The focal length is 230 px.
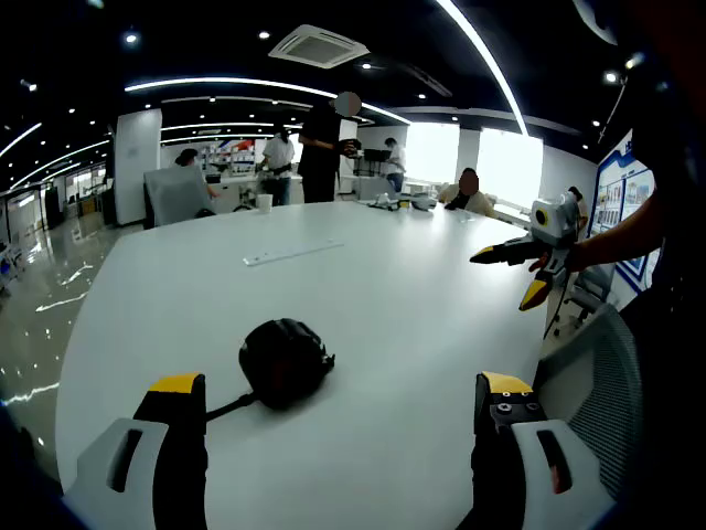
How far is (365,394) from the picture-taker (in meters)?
0.242

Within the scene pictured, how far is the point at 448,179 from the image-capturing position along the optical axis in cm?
540.6

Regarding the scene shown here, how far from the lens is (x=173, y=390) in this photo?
0.071 metres

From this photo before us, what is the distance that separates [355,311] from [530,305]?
276 millimetres

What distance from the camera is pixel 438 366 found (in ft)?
0.939

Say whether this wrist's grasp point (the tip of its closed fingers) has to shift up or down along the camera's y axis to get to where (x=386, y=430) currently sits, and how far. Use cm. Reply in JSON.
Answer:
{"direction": "down", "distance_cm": 11.2}

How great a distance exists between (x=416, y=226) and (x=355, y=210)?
347mm

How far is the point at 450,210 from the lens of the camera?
1.666 metres

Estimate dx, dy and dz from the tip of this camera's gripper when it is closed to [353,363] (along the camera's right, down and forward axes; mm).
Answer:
(4, 63, 169)

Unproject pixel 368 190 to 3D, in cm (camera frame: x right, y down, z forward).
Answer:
(14.2, -53.4, 149.1)

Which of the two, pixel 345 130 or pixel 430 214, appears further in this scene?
pixel 345 130

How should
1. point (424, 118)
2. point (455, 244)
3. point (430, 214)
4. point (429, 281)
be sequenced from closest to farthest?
point (429, 281) < point (455, 244) < point (430, 214) < point (424, 118)

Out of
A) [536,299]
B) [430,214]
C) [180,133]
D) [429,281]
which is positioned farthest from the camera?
[180,133]

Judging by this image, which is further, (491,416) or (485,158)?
(485,158)

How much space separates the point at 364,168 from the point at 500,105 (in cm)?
394.8

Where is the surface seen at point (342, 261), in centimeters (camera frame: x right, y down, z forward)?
(-1.3, -2.3, 58.3)

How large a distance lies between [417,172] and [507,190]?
102.21 inches

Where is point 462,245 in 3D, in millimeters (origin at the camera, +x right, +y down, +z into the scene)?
(447, -95, 824)

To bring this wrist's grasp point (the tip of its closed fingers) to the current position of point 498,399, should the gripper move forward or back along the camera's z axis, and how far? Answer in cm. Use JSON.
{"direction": "back", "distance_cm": 4.2}

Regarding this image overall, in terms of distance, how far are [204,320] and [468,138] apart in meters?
6.486

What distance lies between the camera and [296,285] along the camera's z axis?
0.454m

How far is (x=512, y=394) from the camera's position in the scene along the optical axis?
7.2 cm

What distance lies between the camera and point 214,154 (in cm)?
478.5

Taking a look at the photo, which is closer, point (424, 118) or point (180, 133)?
point (180, 133)

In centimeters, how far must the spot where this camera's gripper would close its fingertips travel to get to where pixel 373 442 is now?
14.1

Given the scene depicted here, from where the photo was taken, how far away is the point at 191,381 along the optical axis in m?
0.082

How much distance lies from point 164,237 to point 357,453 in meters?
0.874
